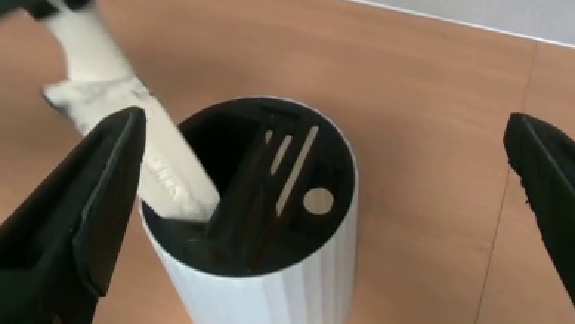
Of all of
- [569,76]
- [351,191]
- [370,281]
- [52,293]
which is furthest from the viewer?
[569,76]

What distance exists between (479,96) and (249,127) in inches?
15.63

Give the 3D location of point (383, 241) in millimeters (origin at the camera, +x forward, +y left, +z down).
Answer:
(509, -100, 83)

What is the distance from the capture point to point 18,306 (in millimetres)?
70

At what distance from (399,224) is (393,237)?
0.02 meters

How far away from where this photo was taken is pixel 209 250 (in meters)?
0.29

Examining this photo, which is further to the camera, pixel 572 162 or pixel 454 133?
pixel 454 133

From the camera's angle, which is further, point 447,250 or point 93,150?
point 447,250

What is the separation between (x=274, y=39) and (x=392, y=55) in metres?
0.18

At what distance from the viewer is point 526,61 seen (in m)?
0.66

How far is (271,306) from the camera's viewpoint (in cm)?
31.5

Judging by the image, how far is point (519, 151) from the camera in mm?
118

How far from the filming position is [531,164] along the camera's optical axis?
11.2cm

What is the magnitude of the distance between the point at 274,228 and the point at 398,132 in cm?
34.2

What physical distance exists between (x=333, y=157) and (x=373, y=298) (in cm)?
20.3

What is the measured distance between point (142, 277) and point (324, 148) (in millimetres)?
273

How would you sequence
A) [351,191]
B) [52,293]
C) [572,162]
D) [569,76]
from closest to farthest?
1. [52,293]
2. [572,162]
3. [351,191]
4. [569,76]

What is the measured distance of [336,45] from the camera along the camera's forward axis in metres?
0.72

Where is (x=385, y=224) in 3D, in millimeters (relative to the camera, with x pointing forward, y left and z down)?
(523, -105, 66)

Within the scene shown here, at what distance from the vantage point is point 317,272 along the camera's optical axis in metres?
0.31

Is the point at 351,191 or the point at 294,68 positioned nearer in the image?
the point at 351,191

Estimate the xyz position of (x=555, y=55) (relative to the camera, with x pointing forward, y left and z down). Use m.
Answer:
(0.668, -0.379, -0.151)

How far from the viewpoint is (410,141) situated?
591mm
